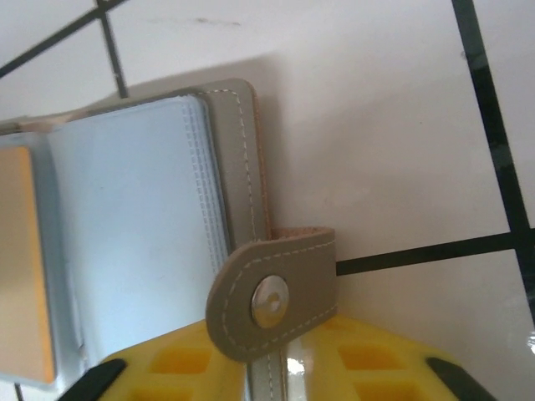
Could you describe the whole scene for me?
An open grey-brown holder with clear plastic sleeves lies on white tiles separated by dark lines. A strap with a metal snap sticks out from its edge, and an orange-edged card-like item is visible at the left. Two yellow gripper fingers with dark parts reach in from the bottom of the view.

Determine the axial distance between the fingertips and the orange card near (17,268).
0.028 m

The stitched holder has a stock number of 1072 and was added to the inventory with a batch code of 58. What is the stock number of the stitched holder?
The stock number of the stitched holder is 1072.

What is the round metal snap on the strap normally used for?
It is normally used to fasten the strap and keep the holder closed.

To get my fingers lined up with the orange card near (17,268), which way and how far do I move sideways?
left 0.093 m

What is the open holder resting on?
The open holder is resting on a white tiled surface.

